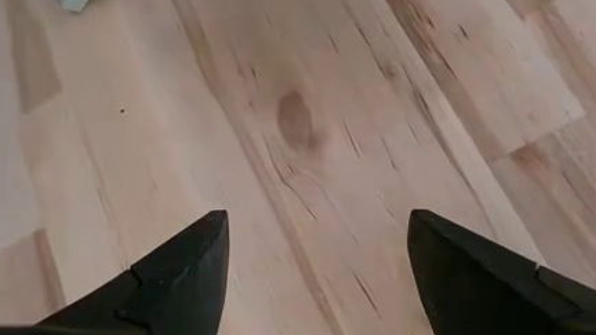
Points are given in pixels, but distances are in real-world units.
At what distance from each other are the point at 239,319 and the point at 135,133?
0.112m

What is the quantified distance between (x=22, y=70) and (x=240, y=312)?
20.0 centimetres

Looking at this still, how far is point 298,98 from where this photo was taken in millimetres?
219

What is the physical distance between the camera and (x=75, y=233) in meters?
0.242

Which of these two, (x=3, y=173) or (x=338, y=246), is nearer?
(x=338, y=246)

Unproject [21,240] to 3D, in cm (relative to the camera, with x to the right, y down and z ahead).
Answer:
(-15.8, 4.2, 25.1)

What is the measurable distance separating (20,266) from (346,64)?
0.212 metres

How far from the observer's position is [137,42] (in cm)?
24.9

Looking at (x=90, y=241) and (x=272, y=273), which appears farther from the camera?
(x=90, y=241)

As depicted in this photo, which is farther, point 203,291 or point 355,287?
point 355,287

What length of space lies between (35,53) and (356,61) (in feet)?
0.654

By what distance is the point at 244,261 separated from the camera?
21.5cm

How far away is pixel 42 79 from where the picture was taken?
26.3 centimetres

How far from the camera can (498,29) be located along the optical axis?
19.9 centimetres

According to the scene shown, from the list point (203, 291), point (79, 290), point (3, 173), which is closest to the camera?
point (203, 291)

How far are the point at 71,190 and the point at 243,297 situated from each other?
0.117 metres

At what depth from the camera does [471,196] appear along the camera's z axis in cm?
19.3

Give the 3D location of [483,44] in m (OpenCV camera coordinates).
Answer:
(0.082, -0.055, 0.199)

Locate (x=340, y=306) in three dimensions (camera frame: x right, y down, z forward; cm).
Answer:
(1.8, 6.1, 20.1)

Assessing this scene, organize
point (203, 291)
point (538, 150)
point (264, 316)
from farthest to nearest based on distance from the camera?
point (264, 316) → point (538, 150) → point (203, 291)

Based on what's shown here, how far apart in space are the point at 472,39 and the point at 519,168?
6.1 centimetres

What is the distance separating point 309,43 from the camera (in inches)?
8.71

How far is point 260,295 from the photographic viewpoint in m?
0.211
